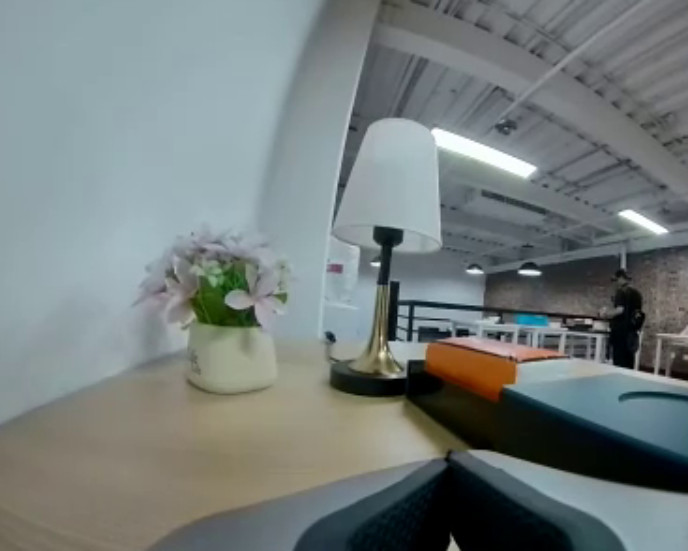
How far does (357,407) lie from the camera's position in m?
0.314

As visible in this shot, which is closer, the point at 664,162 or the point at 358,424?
the point at 358,424

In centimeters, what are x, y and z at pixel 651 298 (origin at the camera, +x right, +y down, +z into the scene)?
(489.6, 21.2, 281.6)

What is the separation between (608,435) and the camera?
0.084 meters

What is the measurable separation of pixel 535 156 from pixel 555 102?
4.675 feet

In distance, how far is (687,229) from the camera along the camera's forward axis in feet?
7.829

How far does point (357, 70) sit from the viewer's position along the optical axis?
129.7 centimetres

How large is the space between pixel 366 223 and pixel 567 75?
2751mm

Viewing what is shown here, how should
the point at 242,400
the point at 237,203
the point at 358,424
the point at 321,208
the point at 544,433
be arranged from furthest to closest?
the point at 321,208, the point at 237,203, the point at 242,400, the point at 358,424, the point at 544,433

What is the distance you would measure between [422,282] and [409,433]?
4.382 metres

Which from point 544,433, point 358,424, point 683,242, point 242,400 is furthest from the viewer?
point 683,242

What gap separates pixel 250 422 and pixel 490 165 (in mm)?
4173

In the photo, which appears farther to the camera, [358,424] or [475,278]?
[475,278]

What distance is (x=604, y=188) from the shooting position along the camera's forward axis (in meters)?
2.903

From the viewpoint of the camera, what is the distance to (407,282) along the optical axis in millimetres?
4467

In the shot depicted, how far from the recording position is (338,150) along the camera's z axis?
1254 millimetres

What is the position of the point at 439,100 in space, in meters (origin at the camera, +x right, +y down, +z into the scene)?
(0.832, -1.795, 2.559)

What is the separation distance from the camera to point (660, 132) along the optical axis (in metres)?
1.621

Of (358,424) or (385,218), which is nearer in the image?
(358,424)

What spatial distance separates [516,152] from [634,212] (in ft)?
7.386

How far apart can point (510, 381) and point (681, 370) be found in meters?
4.754

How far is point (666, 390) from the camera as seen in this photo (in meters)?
0.113

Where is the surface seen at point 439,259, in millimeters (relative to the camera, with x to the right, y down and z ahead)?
(1539, -289, 4489)
